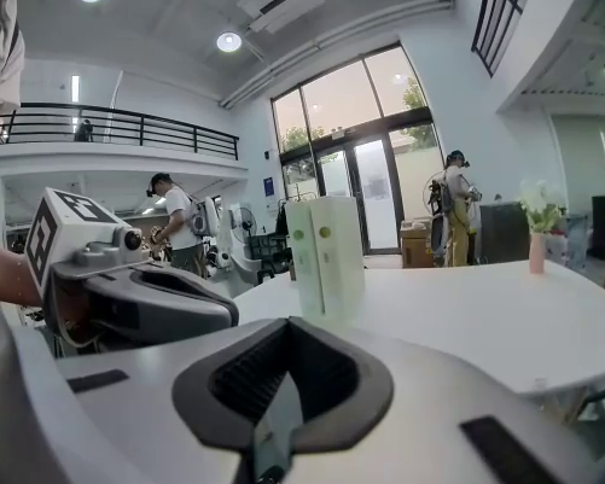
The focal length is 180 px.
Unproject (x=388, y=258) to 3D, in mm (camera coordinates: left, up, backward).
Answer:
(-1591, -328, -3241)

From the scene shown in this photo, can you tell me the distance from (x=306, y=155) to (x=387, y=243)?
2.62 m

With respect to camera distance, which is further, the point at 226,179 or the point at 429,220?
the point at 226,179

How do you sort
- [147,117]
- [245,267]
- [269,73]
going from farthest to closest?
[269,73] > [147,117] > [245,267]

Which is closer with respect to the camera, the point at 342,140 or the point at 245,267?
the point at 245,267

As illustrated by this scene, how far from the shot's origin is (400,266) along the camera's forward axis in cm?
277.8

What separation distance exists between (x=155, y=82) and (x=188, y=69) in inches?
39.97

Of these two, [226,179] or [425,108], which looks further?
[226,179]

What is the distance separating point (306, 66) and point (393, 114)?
2264 millimetres

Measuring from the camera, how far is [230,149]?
14.267 ft

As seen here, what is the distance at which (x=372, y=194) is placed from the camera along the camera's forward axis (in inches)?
134.95

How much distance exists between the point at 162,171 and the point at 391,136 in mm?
4442

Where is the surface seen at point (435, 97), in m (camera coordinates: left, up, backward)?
(-2.383, 2.430, -2.211)

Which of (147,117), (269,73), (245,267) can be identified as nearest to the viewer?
(245,267)

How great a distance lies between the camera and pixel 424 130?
2684 mm

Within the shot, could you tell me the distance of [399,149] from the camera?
299.4 cm

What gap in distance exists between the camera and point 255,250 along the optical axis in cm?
456.9

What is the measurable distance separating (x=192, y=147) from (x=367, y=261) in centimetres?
451.9

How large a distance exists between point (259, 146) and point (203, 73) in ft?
8.88

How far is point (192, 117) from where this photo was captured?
3.34m

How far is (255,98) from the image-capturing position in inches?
157.53

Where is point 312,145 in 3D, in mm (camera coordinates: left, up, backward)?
(-246, 2180, -3770)

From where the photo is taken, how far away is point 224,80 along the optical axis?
3.82 m
